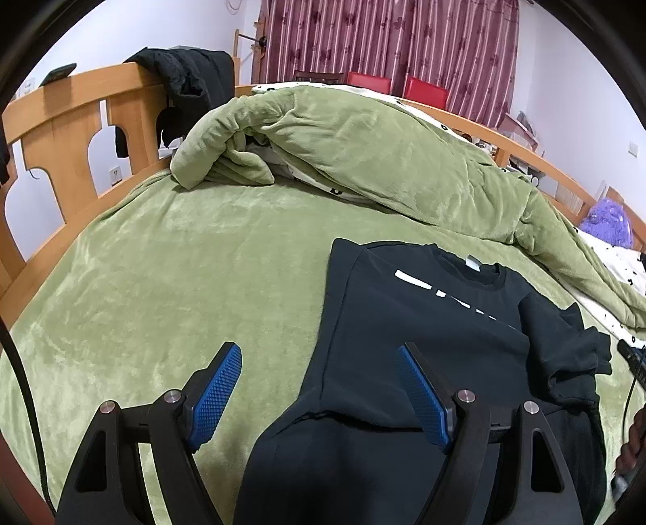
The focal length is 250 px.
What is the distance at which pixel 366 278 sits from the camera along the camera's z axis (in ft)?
1.083

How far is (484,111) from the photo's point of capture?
1.490m

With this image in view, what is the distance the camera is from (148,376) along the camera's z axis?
216 mm

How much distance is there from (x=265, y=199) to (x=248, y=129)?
0.182 meters

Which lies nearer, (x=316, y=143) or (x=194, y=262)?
(x=194, y=262)

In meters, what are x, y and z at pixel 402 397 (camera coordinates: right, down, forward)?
(0.085, 0.119, 0.224)

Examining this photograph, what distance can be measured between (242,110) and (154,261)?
35.9 cm

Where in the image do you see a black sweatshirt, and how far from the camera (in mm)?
(424, 323), 299 mm

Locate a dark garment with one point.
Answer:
(186, 81)

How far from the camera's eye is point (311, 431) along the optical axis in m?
0.189

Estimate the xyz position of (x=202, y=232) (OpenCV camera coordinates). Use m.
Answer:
(-0.215, -0.090, 0.415)

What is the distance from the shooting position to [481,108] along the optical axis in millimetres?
1479

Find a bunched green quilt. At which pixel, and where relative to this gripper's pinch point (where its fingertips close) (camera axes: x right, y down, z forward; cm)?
(363, 154), offset (10.0, -31.6, 36.4)

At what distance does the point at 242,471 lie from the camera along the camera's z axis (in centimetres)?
16.6

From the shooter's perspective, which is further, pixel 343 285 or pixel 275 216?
pixel 275 216

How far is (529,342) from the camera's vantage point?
278 mm

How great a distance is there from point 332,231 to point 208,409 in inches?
15.81

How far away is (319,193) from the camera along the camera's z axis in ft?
1.830

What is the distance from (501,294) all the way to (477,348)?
0.152 meters
